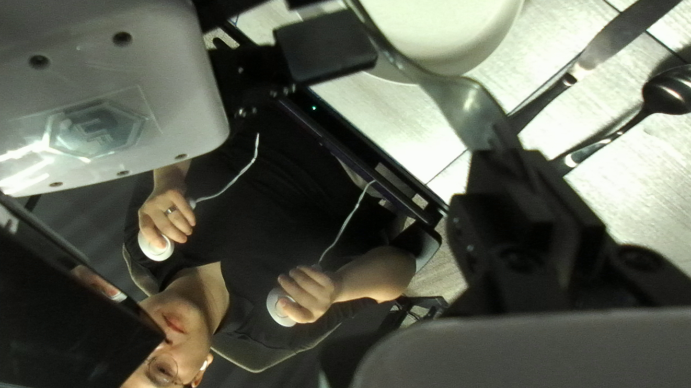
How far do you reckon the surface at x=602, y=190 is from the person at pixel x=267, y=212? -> 56.8 centimetres.
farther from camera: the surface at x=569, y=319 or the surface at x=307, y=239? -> The surface at x=307, y=239.
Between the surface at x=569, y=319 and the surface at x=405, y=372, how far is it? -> 2.7 centimetres.
